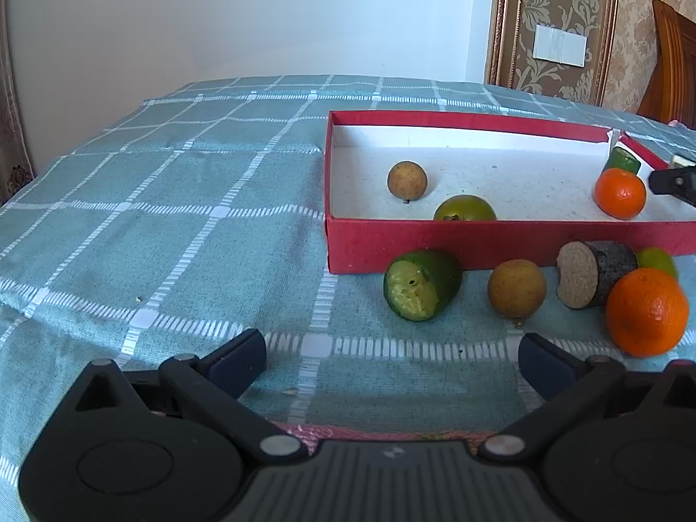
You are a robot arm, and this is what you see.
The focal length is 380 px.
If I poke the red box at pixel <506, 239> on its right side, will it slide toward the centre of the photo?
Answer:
yes
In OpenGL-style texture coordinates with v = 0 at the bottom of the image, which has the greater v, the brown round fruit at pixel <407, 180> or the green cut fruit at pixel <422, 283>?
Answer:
the brown round fruit
